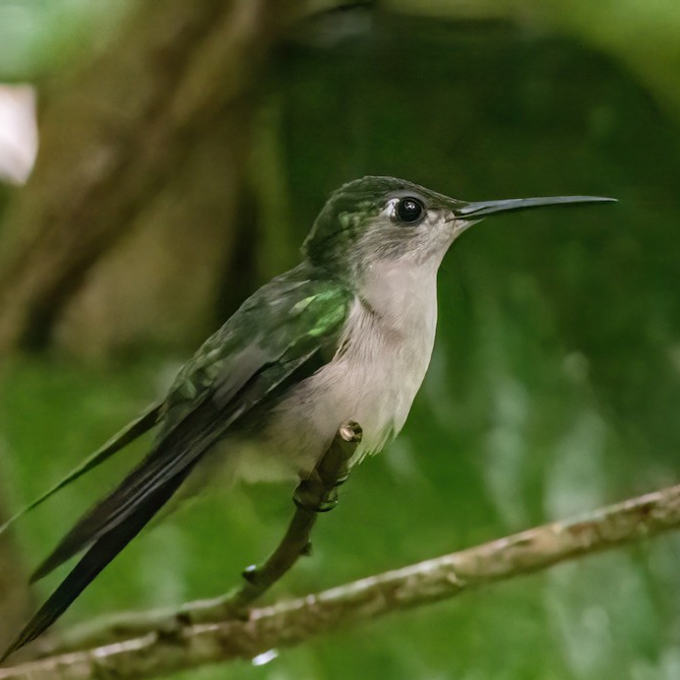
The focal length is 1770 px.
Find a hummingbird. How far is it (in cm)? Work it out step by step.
Pixel: (288, 370)
Endpoints: (5, 652), (609, 200)
Size in pixels = √((609 - 5)² + (652 - 200)²) = 754 px
Actual size ≈ 12.3 cm
Depth = focal length · actual size / size in pixels = 1770 · 12.3 / 754 = 28.9 cm
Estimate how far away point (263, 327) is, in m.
0.289
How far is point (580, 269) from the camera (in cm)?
36.5
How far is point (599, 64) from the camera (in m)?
0.350
